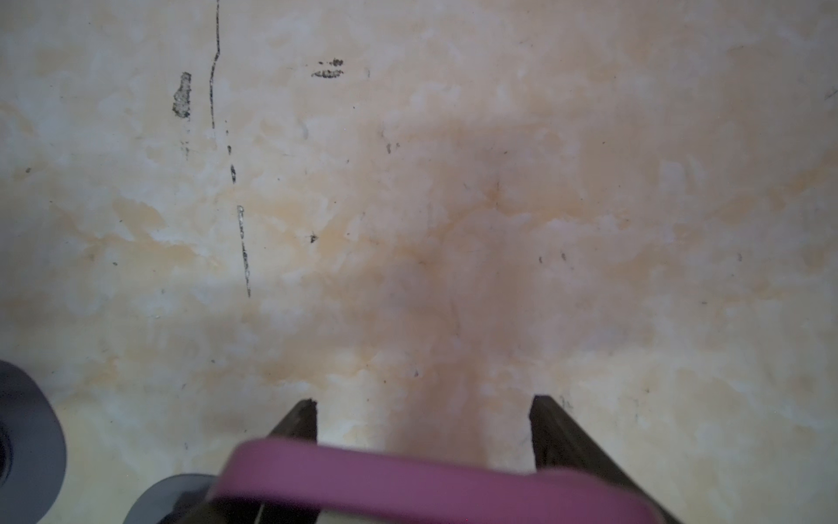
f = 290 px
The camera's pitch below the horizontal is 87°.
